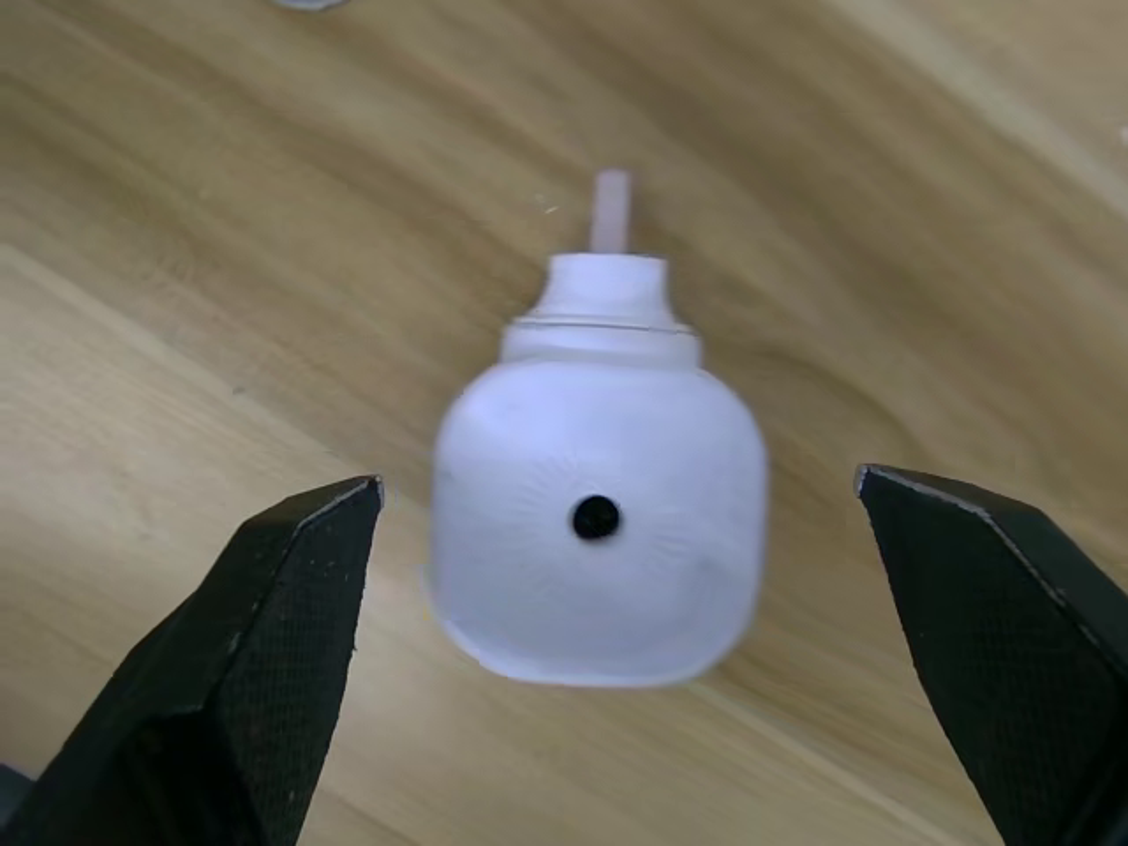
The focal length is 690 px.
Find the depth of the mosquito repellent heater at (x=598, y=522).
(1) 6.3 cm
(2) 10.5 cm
2
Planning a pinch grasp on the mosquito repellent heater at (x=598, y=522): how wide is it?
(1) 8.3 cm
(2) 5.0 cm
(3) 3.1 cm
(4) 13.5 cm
2
